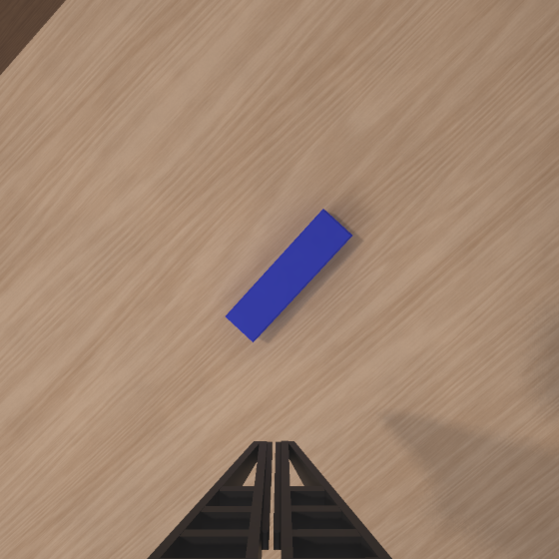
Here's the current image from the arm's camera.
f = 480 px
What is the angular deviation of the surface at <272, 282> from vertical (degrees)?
around 90°
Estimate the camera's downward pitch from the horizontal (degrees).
around 83°
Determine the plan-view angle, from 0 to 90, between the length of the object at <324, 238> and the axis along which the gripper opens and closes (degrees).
around 47°
